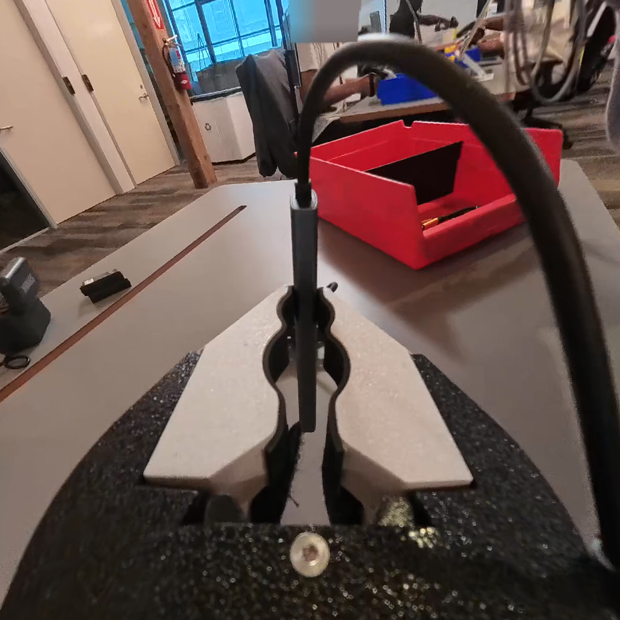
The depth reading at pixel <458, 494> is 0.06 m.
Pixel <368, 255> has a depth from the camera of 0.45 m.
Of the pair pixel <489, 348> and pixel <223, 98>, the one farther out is pixel <223, 98>.
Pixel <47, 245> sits 3.08 m from the camera.
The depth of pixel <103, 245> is 2.78 m.
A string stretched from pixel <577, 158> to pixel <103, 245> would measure 3.73 m.
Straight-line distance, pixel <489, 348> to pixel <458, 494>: 0.26 m.
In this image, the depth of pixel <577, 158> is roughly 2.51 m.
